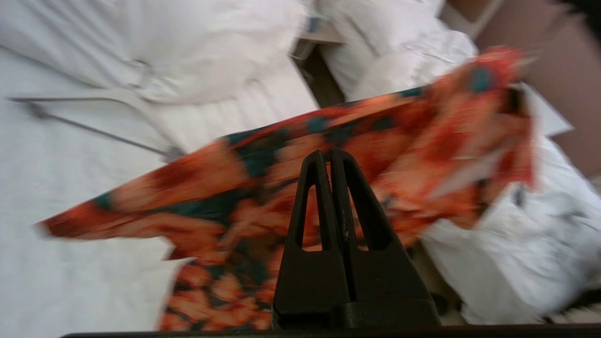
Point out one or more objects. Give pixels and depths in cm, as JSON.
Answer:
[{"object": "grey bar", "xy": [94, 100], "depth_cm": 83.6}]

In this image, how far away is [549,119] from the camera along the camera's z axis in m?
1.934

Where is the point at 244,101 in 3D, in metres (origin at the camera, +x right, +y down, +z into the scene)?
(-0.192, -0.245, 1.061)

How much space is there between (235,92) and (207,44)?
0.193 metres

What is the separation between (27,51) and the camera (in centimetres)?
79.4

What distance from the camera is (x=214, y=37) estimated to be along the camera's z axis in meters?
0.896

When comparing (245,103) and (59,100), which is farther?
(245,103)

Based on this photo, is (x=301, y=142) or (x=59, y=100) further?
(x=59, y=100)

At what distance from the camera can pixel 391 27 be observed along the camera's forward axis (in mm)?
1568

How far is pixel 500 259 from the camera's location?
1.098 metres

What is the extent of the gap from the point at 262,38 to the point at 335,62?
83.4 centimetres

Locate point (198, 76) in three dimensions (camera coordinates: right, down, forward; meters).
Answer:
(-0.306, -0.287, 0.917)

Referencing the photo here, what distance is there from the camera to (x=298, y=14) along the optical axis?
3.811 ft

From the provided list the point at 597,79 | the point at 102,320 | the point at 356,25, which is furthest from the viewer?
the point at 597,79

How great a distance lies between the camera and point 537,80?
2.178 metres

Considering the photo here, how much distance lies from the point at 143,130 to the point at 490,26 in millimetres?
2624

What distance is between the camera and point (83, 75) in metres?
0.823

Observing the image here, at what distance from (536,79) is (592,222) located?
4.063 feet
